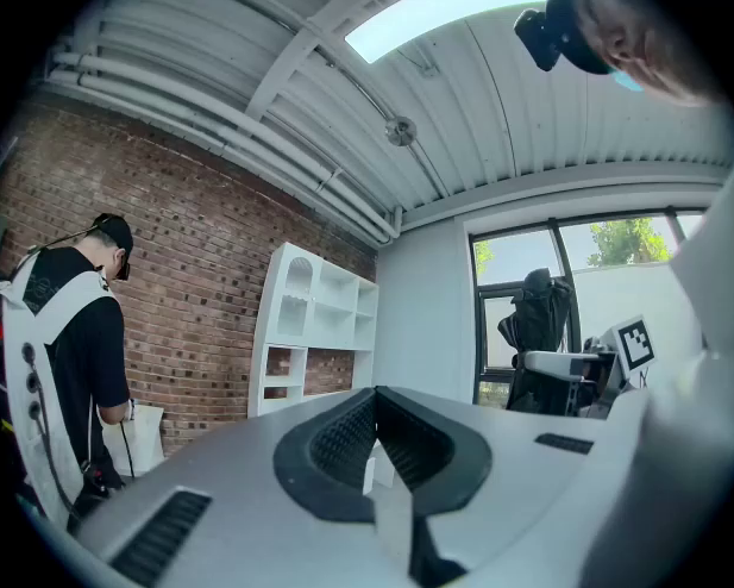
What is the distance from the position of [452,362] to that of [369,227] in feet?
5.075

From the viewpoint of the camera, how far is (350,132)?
1190mm

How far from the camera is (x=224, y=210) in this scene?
104.4 cm

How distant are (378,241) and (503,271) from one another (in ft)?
4.702

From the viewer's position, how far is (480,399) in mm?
1405

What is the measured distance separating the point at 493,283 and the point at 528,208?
2.743 feet

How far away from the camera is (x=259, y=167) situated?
110.4 centimetres

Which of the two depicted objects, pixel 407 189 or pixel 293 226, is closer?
pixel 293 226

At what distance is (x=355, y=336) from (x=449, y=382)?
38.01 inches

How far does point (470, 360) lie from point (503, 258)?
1127mm

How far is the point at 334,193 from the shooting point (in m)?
1.480

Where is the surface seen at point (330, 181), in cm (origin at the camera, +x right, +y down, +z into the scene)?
(-29.7, -89.7, 128.1)

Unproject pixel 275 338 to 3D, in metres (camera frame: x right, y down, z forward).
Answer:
(-0.545, 0.265, 0.986)

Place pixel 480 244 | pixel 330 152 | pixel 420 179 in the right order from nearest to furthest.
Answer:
pixel 330 152 → pixel 420 179 → pixel 480 244

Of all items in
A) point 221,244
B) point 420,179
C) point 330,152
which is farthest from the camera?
point 420,179

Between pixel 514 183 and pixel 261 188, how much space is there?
7.602ft

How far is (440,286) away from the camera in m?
1.677

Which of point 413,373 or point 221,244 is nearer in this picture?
point 221,244

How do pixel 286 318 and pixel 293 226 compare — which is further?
pixel 293 226

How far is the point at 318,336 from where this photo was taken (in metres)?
1.494

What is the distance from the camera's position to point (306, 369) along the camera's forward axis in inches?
56.51

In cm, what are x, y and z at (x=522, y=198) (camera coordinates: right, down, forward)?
(150.6, -93.7, 127.9)

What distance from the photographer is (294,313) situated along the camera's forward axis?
114.4 centimetres
